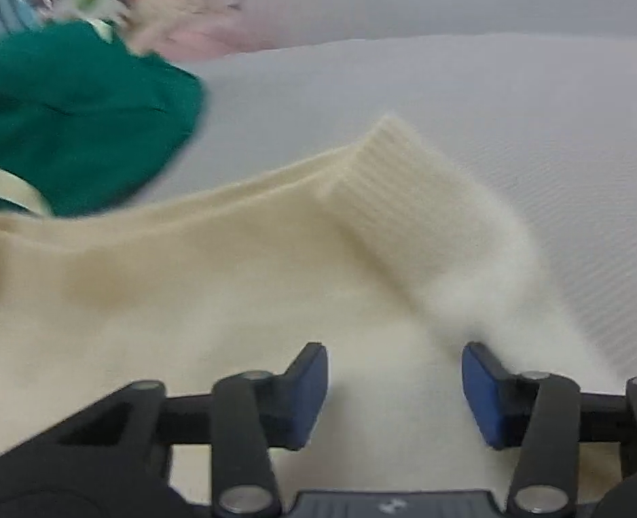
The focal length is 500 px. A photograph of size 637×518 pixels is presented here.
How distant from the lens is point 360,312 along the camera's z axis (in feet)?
0.685

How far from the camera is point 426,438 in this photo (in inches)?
6.48

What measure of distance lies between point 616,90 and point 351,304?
1.141 ft

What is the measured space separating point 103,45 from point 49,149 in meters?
0.182

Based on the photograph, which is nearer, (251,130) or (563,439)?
(563,439)

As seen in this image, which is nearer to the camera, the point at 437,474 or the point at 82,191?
the point at 437,474

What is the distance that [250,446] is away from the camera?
72mm

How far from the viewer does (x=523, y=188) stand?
0.302 m

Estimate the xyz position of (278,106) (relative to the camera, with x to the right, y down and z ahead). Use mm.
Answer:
(-48, -173, 551)

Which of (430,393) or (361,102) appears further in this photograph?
(361,102)

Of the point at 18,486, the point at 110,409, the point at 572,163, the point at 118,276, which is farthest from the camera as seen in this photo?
the point at 572,163

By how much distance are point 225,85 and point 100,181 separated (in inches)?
10.68

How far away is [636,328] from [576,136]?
0.196 m

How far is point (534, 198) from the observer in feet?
0.951

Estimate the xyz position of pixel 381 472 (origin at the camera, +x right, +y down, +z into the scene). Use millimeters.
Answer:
(20, 74, 160)

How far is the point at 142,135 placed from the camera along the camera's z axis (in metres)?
0.534

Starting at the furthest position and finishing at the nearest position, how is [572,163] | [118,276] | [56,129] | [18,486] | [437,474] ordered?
[56,129] > [572,163] > [118,276] > [437,474] > [18,486]

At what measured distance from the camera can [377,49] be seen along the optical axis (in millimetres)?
639

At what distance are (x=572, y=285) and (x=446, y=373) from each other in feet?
0.312

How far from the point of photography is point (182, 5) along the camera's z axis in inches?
67.39

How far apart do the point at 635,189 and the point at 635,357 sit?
0.457 ft

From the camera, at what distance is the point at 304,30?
171.8 cm

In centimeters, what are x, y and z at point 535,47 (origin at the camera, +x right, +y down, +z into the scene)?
(24.6, -24.5, 50.0)
